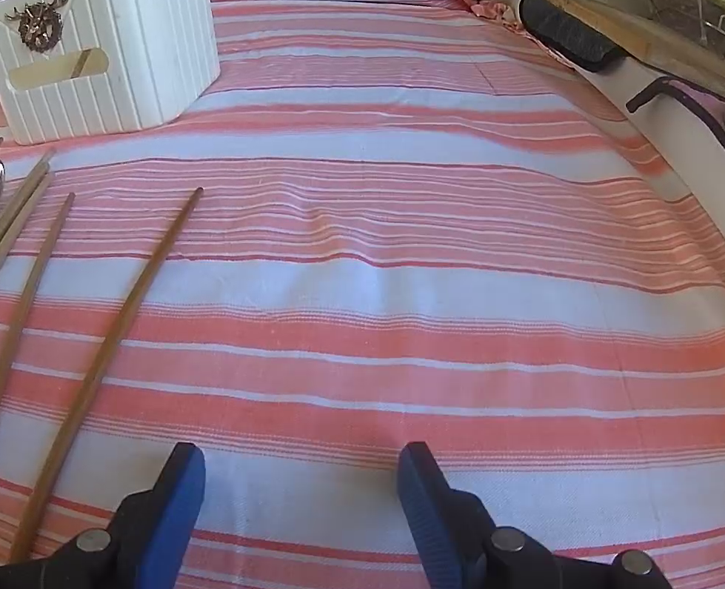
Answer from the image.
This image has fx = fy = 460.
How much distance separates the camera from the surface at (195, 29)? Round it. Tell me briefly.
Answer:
The surface at (195, 29) appears at a camera distance of 11 in.
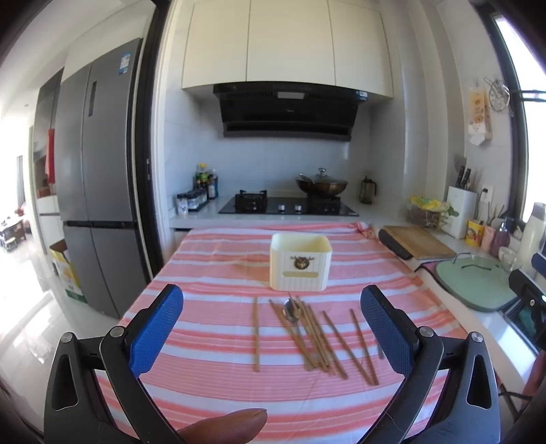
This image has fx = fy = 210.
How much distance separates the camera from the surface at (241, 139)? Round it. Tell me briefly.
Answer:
The surface at (241, 139) appears at a camera distance of 55 in.
